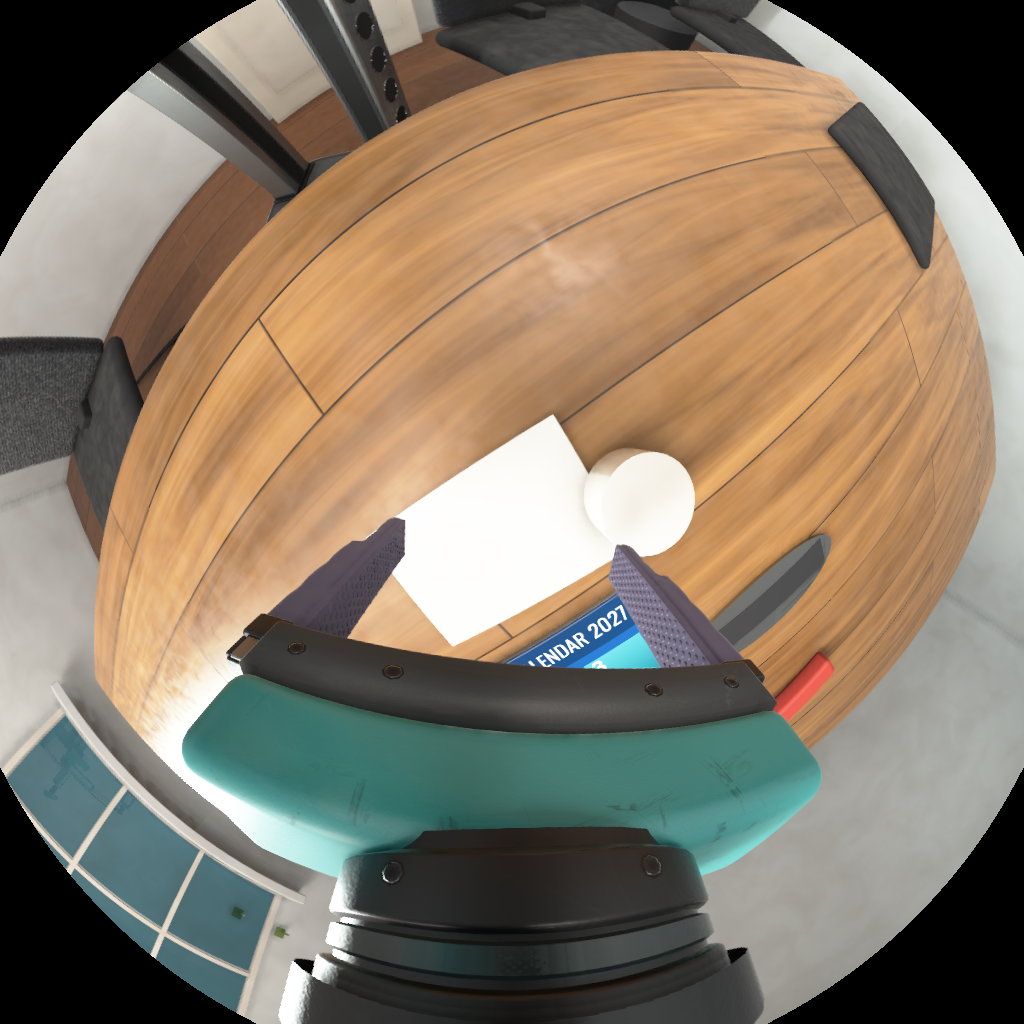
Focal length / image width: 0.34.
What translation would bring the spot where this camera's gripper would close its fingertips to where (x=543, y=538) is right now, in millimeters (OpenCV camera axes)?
(29, 0, 93)

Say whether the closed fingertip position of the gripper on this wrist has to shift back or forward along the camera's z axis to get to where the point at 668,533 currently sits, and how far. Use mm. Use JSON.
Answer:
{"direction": "forward", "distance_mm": 41}

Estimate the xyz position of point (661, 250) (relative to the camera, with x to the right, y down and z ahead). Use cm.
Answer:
(13.8, -24.1, 23.2)

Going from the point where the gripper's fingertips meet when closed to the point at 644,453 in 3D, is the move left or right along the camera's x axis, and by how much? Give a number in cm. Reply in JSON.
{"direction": "right", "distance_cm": 9.6}

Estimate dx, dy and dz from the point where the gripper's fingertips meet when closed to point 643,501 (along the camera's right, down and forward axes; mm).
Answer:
(98, -31, 34)

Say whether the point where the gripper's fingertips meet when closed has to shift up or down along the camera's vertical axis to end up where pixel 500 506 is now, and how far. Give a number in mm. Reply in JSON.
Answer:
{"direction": "up", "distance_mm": 28}

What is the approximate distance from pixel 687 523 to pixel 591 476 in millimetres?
87

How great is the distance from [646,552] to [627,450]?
0.268ft

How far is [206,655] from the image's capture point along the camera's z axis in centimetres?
35.3

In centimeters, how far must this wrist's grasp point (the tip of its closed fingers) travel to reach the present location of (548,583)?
11.8

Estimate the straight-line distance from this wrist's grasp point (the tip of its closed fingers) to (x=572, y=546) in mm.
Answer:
110

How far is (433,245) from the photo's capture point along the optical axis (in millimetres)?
232

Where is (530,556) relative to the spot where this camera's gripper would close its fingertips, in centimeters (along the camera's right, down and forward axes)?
(1.8, 1.6, 9.7)

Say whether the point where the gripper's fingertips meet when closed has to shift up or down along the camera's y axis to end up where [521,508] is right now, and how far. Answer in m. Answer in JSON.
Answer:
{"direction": "up", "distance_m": 0.026}

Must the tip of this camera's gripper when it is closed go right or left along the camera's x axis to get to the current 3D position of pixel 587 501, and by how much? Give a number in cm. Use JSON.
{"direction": "right", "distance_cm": 6.3}

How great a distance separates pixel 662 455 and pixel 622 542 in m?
0.07

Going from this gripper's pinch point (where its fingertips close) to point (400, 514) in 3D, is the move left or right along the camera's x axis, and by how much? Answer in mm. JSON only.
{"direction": "left", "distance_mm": 97}

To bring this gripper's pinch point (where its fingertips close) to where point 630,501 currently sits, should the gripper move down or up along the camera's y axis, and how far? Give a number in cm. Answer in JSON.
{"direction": "up", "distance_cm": 3.1}

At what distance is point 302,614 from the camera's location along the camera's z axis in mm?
92

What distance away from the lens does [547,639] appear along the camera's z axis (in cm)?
32.1
